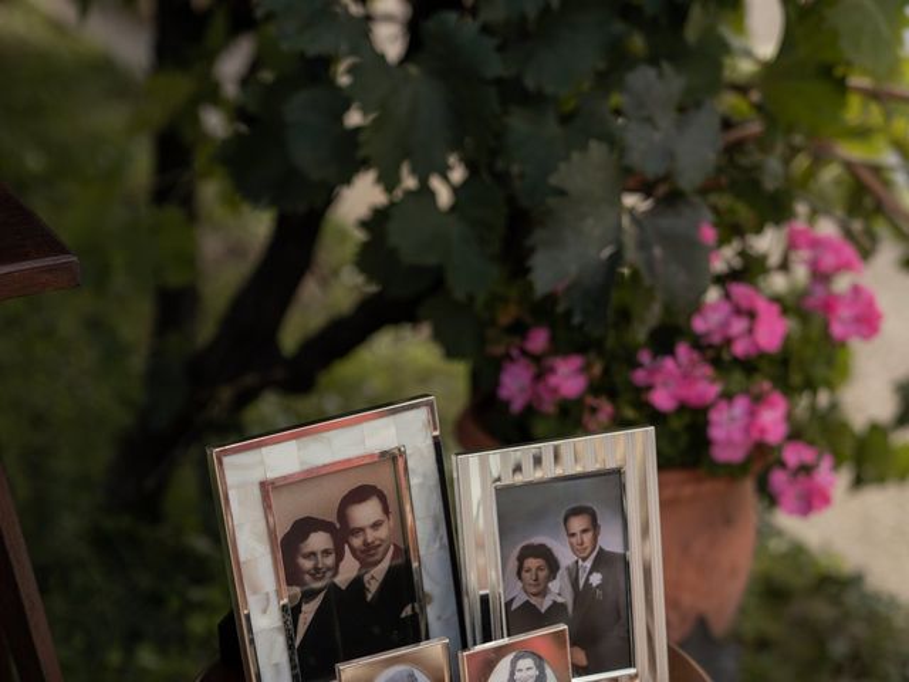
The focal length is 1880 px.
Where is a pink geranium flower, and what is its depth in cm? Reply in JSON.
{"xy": [676, 380], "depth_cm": 175.1}
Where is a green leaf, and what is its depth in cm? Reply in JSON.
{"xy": [578, 230], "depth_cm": 158.6}
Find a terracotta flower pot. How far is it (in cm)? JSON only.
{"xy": [688, 540], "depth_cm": 186.6}
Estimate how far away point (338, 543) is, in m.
1.300
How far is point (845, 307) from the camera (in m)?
1.839
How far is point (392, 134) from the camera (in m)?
1.595
